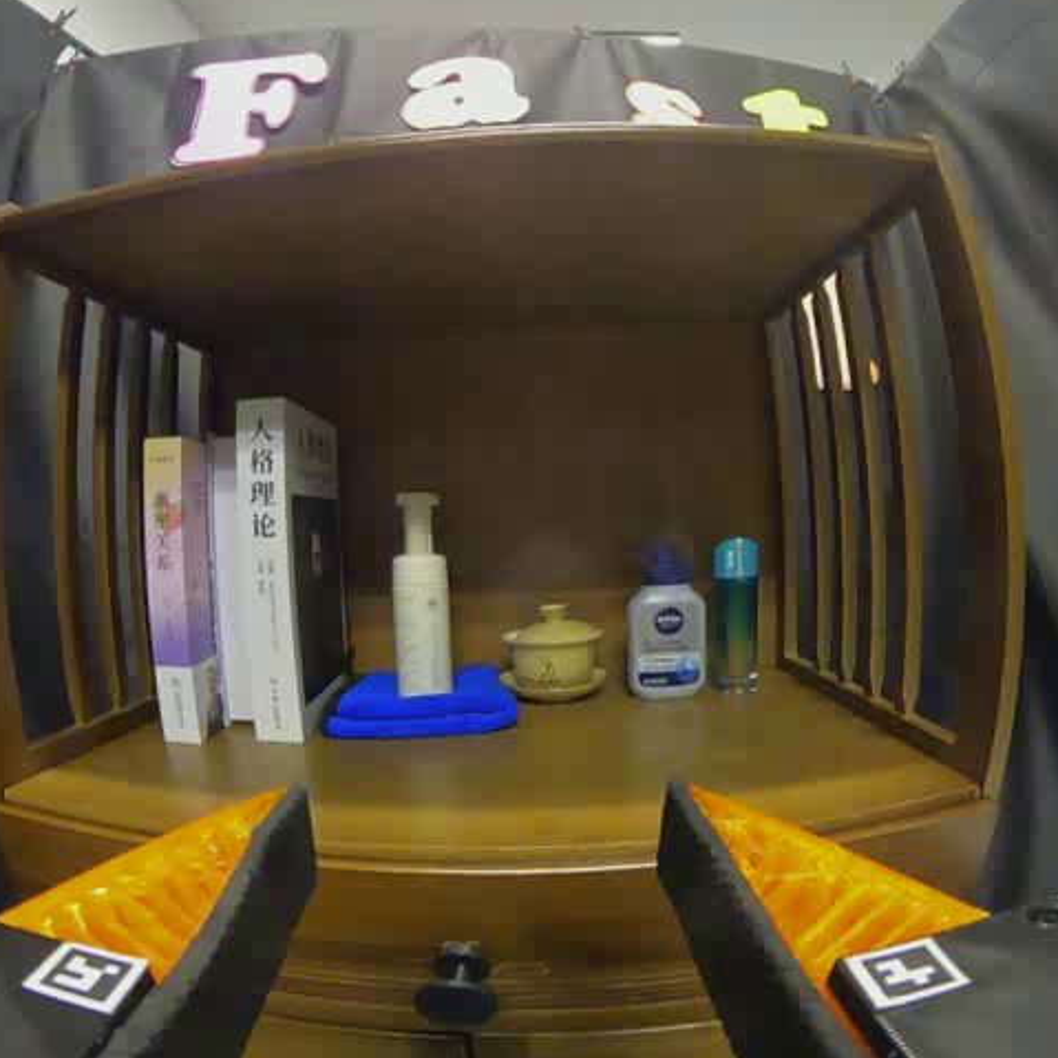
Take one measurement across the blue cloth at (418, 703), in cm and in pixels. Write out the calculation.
True size ≈ 12.3 cm
Edge pixels: (337, 709), (513, 697)
Apparent size = sqrt((513 - 337)^2 + (709 - 697)^2) = 176 px
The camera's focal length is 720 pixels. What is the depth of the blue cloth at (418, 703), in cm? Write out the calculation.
Distance = focal length * true size / apparent size = 720 * 12.3 / 176 = 50.3 cm
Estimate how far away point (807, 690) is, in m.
0.53
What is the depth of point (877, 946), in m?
0.07
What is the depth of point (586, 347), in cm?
66.1
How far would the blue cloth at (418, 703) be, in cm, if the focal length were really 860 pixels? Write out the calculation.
Distance = focal length * true size / apparent size = 860 * 12.3 / 176 = 60.1 cm
